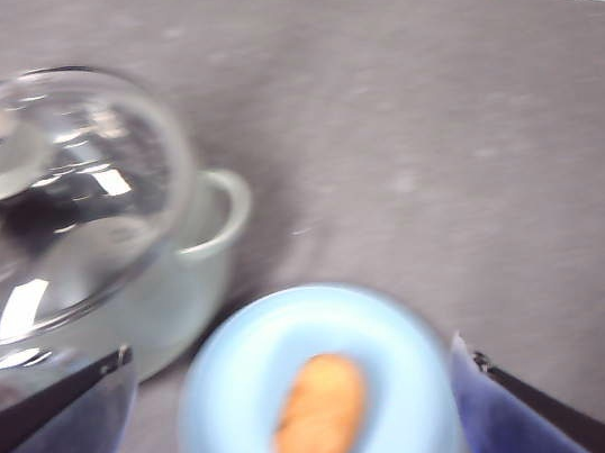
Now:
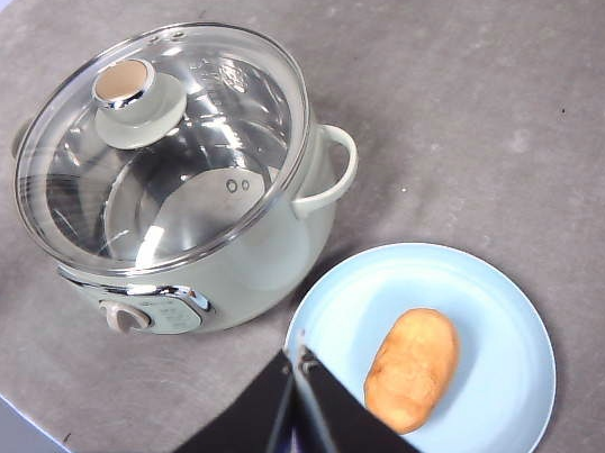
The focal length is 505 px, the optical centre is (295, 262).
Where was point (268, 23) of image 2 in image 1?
[151, 68]
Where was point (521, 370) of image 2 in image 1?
[428, 408]
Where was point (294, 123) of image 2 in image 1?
[178, 167]
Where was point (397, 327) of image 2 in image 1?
[302, 377]
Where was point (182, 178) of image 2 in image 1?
[57, 231]
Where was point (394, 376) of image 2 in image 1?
[302, 428]
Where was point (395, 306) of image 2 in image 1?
[299, 353]
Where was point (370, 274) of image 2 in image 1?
[272, 322]
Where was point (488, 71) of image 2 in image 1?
[371, 115]
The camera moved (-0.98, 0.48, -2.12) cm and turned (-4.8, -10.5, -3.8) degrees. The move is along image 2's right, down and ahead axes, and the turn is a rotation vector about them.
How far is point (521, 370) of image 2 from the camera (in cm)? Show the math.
In image 1: (428, 408)
Lens distortion: small
With the camera's turn undone = (428, 408) rotated by (4.8, 10.5, 3.8) degrees = (520, 383)
Disparity in y = 383 - 370 = 13 px
Pixels from centre = 383 - 262 = 121 px
Depth = (focal length × move down - pixels from centre × move ahead) / disparity = (505 × 0.48 - 121 × (-2.12)) / 13 = (242.4 - (-256.52)) / 13 = 498.92 / 13 = 38.4 cm
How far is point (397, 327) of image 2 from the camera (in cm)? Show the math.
In image 1: (302, 377)
Lens distortion: small
With the camera's turn undone = (302, 377) rotated by (4.8, 10.5, 3.8) degrees = (389, 338)
Disparity in y = 338 - 327 = 11 px
Pixels from centre = 338 - 262 = 76 px
Depth = (focal length × move down - pixels from centre × move ahead) / disparity = (505 × 0.48 - 76 × (-2.12)) / 11 = (242.4 - (-161.12)) / 11 = 403.52 / 11 = 36.7 cm
